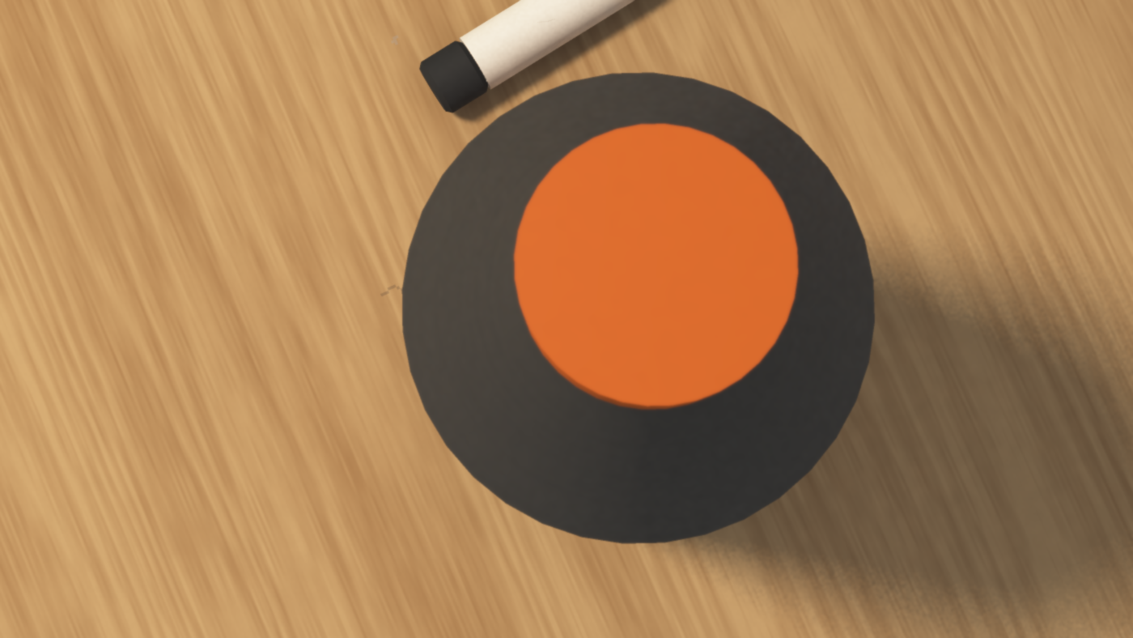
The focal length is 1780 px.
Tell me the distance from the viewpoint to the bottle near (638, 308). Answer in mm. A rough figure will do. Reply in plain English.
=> Maybe 188 millimeters.
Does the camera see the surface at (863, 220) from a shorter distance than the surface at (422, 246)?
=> Nope.
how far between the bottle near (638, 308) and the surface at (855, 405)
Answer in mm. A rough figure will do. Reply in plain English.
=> The distance is about 176 millimeters.
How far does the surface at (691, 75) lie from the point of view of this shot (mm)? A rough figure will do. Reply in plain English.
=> Somewhere near 361 millimeters.
